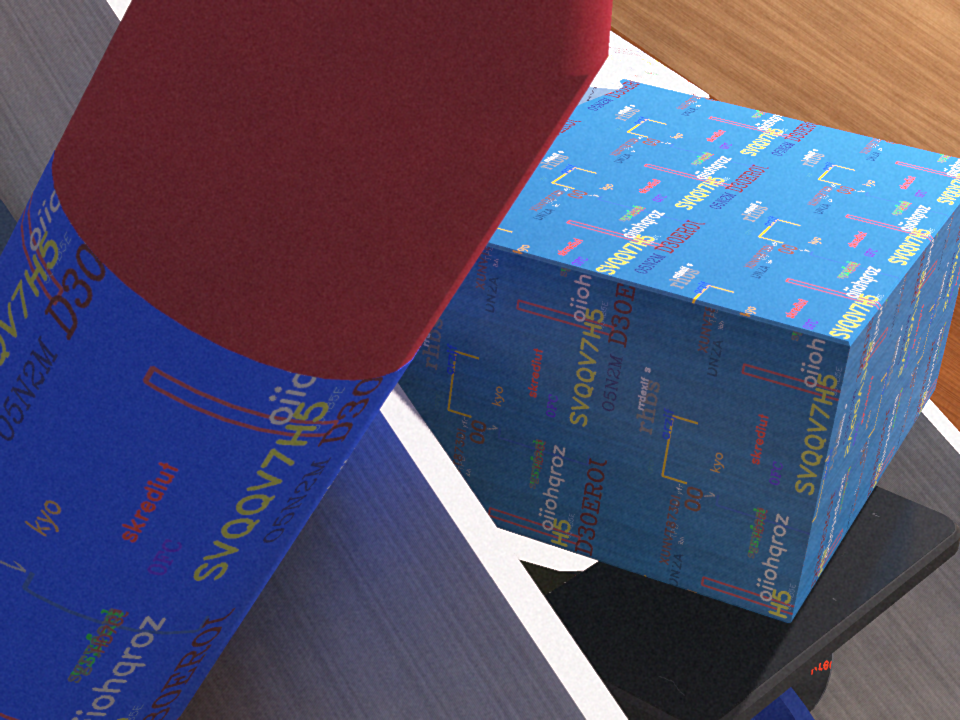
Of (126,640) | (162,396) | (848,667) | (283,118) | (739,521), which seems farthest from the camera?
(848,667)

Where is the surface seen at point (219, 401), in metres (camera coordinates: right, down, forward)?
(-0.052, 0.008, 0.392)

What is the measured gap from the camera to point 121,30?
1.276ft

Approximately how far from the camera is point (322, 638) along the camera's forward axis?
1.570 feet

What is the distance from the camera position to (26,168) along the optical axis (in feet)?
1.946

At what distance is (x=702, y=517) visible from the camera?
1.590 feet

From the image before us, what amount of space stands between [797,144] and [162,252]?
26.7 centimetres

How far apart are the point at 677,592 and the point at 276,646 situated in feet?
0.389

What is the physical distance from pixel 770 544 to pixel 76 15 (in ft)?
0.850

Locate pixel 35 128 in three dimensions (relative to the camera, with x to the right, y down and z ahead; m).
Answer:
(-0.134, -0.070, 0.591)

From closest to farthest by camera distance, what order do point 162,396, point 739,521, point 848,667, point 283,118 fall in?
point 283,118
point 162,396
point 739,521
point 848,667

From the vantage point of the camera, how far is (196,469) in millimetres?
401

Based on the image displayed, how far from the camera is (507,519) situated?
0.509 metres

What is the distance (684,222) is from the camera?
1.689ft

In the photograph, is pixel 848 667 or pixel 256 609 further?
pixel 848 667

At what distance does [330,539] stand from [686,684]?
10.2cm

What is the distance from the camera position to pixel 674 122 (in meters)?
0.596

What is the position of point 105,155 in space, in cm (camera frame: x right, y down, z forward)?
(-7.3, -4.0, 38.4)

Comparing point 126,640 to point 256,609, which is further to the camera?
point 256,609

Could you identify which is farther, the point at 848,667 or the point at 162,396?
the point at 848,667

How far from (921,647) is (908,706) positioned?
20 mm

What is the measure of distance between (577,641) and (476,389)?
7.5 cm

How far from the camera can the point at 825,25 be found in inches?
46.46
